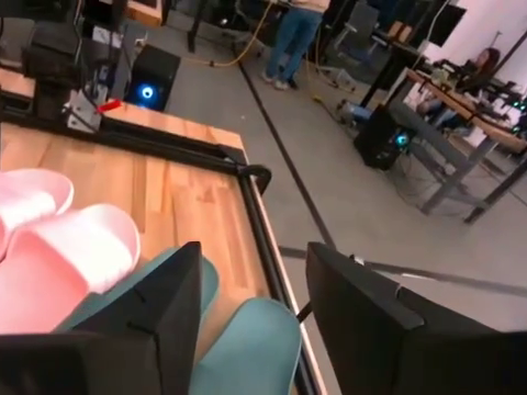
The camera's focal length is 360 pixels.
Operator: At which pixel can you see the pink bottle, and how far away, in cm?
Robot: I can't spot any pink bottle.
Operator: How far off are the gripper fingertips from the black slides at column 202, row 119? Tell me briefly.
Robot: I don't see any black slides in this image.
